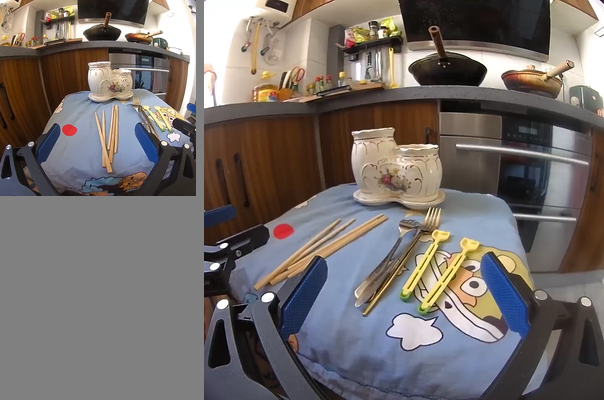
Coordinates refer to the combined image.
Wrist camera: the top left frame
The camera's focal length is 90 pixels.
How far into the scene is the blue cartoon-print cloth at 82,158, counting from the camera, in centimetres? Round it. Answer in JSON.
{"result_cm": 14}

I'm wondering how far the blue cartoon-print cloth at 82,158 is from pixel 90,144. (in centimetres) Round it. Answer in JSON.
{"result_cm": 4}

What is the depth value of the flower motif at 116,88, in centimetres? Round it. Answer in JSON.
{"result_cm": 33}

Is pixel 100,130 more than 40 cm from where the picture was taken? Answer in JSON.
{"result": false}

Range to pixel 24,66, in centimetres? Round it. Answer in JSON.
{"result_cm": 35}

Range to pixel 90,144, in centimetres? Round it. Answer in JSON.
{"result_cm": 17}

